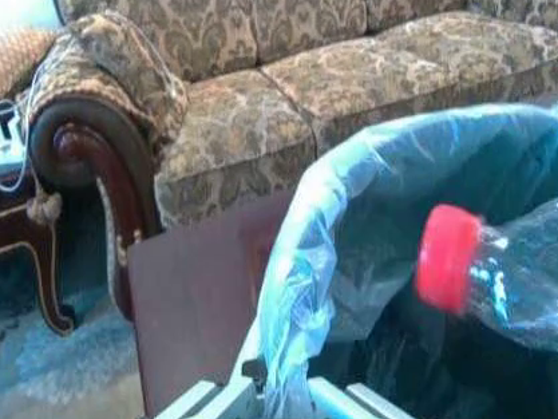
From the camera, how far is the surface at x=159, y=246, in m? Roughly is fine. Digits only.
0.92
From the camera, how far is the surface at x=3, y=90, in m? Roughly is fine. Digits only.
1.40
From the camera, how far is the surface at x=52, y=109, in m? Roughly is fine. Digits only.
1.16
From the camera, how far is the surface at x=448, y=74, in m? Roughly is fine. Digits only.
1.56
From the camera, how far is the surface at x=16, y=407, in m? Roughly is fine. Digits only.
1.32
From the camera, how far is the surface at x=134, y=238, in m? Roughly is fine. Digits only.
1.34
